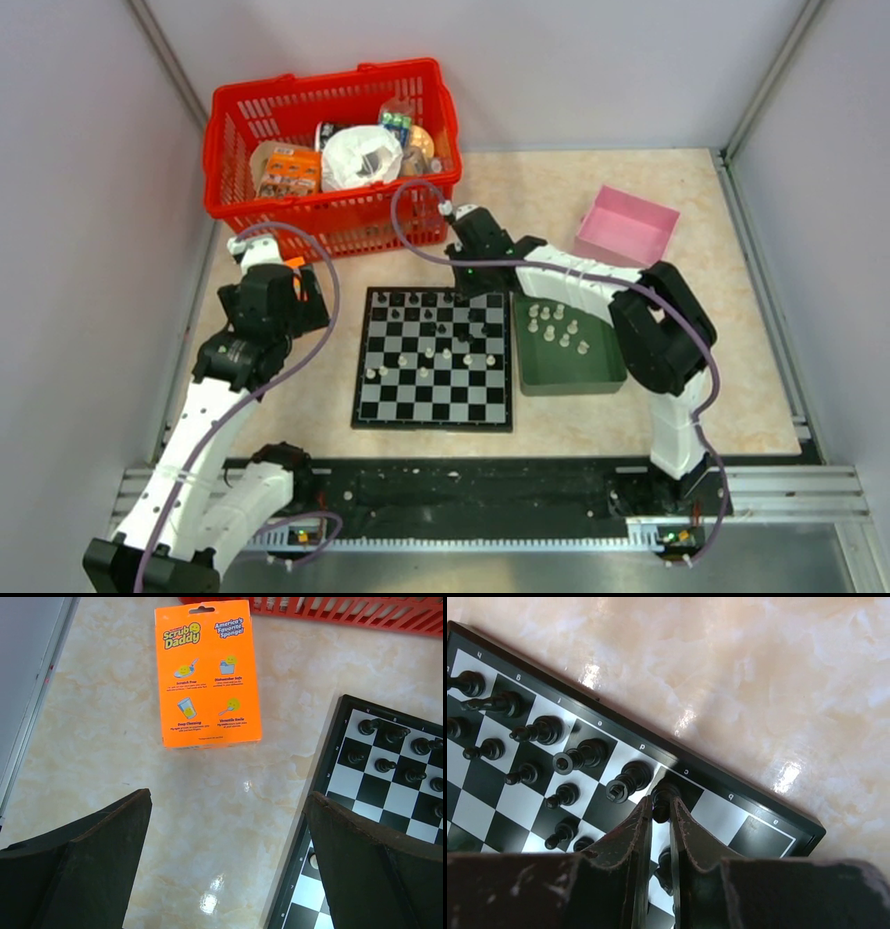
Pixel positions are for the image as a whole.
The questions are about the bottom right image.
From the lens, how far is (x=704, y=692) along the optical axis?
0.574ft

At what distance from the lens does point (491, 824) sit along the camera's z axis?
20.7 centimetres

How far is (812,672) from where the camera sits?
161mm

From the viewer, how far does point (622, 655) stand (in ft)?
0.59

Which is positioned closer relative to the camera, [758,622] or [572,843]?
[758,622]

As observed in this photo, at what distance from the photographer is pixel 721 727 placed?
0.583 ft

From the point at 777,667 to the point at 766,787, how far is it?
0.08 m

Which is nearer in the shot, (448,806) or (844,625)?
(844,625)

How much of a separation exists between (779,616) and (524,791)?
0.20 m

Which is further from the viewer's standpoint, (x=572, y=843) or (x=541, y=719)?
(x=572, y=843)

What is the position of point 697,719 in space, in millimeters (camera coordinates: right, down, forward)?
(19, -30, 179)

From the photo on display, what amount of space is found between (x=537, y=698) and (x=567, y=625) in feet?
0.17

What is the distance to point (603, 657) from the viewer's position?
0.18 meters

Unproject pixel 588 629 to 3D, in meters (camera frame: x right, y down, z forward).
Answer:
(-0.053, -0.090, 0.180)

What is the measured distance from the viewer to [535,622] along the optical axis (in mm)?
185

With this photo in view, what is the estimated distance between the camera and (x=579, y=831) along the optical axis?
0.19 m

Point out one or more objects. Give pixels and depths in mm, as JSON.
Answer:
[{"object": "black-and-white checkered board", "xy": [706, 783], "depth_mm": 170}]
